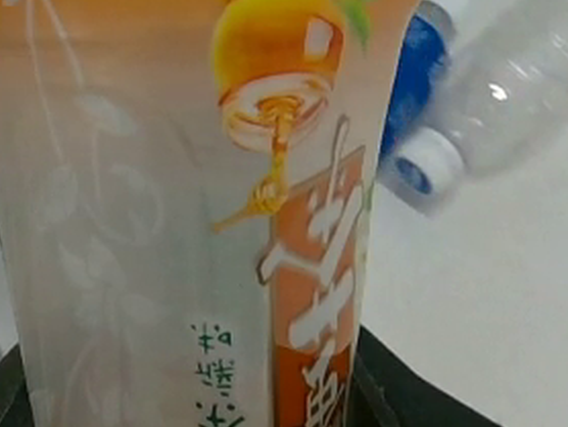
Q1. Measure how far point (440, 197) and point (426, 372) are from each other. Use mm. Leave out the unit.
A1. 101

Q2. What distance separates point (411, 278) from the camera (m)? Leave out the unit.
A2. 0.422

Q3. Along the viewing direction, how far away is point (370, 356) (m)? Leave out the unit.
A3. 0.119

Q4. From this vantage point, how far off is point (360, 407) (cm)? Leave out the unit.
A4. 10.3

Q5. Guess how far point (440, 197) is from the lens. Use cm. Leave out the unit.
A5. 44.4

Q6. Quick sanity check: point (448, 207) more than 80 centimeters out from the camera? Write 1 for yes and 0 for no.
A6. 0

